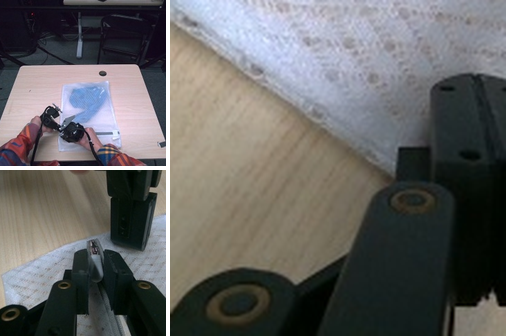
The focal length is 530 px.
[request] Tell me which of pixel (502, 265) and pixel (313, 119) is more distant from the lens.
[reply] pixel (313, 119)
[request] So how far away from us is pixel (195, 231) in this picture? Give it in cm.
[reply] 10.0
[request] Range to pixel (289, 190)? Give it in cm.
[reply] 10.3
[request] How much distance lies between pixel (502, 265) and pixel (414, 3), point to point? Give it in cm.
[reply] 5.7
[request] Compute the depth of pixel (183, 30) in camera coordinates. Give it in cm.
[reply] 9.7
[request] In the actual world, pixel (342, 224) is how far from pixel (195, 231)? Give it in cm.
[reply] 2.6
